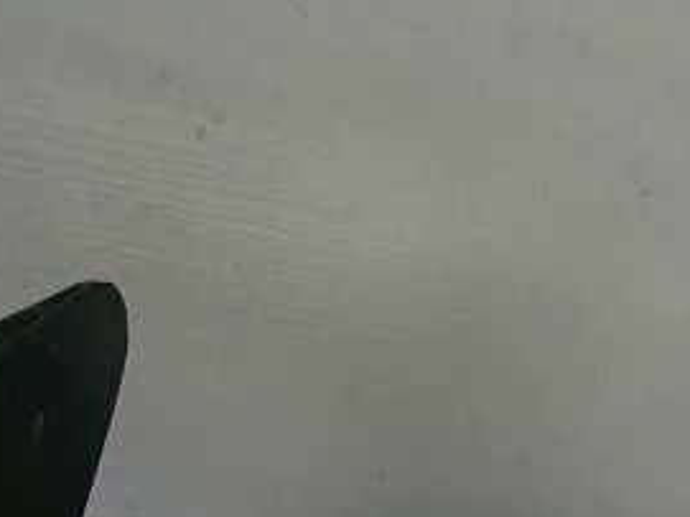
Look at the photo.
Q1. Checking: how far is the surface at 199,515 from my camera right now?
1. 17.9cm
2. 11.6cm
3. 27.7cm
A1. 3

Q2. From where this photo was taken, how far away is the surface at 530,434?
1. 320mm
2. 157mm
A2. 1

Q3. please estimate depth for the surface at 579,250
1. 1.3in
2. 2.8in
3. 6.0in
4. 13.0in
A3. 4

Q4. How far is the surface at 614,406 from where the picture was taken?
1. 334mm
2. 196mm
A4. 1

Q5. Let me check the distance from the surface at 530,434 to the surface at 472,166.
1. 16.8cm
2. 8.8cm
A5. 2

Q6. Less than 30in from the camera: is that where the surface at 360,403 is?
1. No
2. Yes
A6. 2

